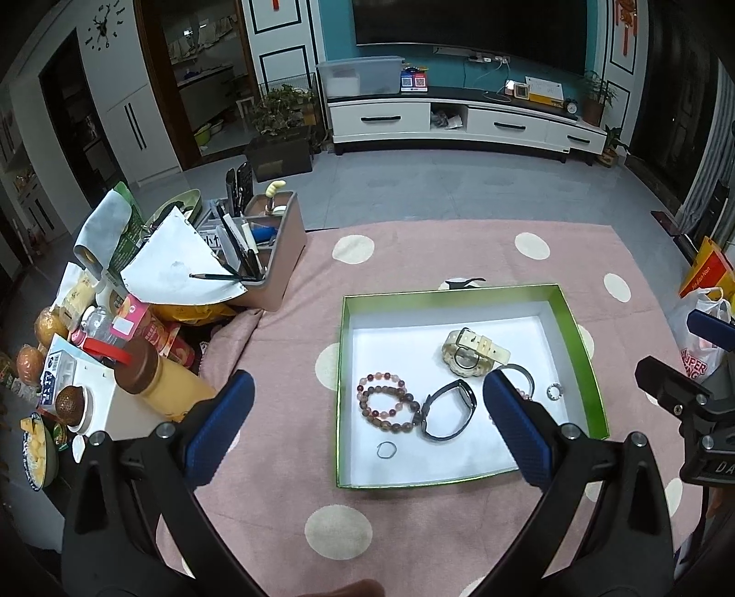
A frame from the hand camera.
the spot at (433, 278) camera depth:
42.4 centimetres
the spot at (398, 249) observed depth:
46.5 centimetres
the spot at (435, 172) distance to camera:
148.5 centimetres
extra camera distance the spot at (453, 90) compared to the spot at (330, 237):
96.4 centimetres
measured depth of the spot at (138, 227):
38.9 centimetres
